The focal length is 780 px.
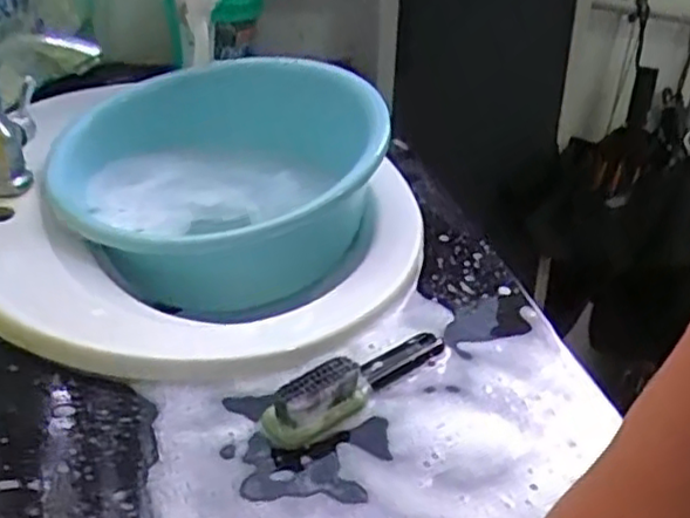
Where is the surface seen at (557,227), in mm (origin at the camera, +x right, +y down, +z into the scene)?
(349, -51, 1291)

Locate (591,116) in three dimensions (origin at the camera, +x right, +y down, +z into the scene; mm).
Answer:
(389, -225, 1240)

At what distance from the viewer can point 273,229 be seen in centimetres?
64.1

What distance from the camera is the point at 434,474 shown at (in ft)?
1.673

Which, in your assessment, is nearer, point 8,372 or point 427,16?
point 8,372

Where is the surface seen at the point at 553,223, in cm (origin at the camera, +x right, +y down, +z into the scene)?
(34.3, -5.9, 129.0)

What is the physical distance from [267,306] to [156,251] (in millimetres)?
147

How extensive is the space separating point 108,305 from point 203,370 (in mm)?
109

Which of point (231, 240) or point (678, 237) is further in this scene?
point (678, 237)

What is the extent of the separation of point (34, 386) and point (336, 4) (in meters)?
0.735

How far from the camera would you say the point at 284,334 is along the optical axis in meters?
0.630

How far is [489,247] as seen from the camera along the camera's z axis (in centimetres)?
75.6

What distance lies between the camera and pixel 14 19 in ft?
2.931

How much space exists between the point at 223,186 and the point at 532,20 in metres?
0.622

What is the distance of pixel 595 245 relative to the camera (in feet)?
4.294

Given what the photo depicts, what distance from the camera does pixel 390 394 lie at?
0.567 meters

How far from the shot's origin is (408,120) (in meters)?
1.155

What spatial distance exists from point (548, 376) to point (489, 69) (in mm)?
725

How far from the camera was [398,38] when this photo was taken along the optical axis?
1072 millimetres

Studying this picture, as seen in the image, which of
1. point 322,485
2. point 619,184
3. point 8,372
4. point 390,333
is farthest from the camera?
point 619,184

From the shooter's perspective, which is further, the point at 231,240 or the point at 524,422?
the point at 231,240

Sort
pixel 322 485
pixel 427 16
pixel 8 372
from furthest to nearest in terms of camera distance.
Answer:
pixel 427 16 → pixel 8 372 → pixel 322 485

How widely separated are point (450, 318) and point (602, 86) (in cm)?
72.6
